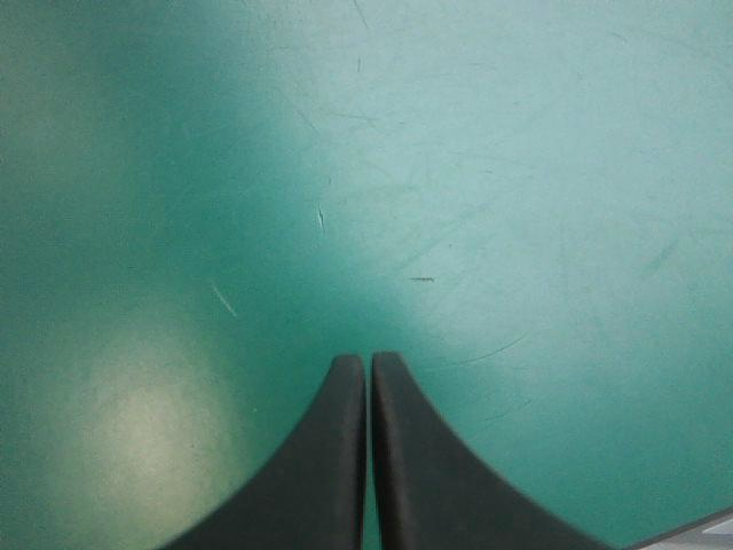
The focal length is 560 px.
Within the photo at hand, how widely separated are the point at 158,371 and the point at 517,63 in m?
0.201

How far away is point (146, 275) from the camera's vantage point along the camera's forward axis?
9.50 inches

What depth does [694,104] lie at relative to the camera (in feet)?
0.795

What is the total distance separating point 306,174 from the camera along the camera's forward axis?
24.4cm

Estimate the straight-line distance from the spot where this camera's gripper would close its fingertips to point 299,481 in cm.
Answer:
4.9

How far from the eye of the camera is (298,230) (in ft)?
0.792

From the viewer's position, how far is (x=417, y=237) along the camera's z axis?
0.240 metres

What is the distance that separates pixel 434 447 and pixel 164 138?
8.13 inches

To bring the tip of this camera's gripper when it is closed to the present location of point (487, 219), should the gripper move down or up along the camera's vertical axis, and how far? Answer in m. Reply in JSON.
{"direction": "up", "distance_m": 0.043}

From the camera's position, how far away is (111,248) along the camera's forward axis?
24.3 cm

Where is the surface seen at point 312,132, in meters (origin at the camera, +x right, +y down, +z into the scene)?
(-0.022, -0.050, 0.245)

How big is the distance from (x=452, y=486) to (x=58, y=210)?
0.229 meters

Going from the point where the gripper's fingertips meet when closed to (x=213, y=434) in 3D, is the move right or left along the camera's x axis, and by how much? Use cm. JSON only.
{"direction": "left", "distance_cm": 6.2}

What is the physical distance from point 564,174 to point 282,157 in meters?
0.120

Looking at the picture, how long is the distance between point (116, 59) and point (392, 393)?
0.718 feet

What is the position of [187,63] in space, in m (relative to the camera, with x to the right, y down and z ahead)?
(-0.076, -0.080, 0.250)

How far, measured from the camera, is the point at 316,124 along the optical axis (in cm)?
24.6

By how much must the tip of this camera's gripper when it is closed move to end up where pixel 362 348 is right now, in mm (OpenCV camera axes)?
(-1, 11, 116)

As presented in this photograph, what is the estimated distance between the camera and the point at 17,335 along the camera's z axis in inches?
9.45

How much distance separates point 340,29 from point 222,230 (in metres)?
0.102

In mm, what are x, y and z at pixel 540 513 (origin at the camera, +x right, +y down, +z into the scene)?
(20, 30, 64)

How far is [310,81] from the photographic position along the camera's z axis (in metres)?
0.247
